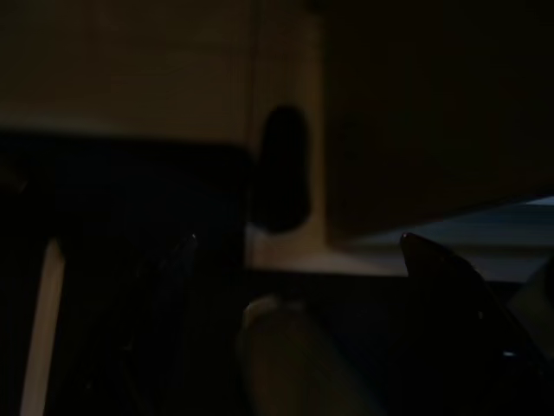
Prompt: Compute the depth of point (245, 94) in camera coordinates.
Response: 576 mm.

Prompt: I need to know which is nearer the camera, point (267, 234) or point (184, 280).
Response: Point (184, 280).

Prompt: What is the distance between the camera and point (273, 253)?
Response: 538 mm.

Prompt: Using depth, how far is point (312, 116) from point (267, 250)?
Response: 229 mm.

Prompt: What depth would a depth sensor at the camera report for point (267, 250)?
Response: 539 mm.

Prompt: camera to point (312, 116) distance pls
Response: 576 mm.

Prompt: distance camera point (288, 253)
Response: 541 mm.

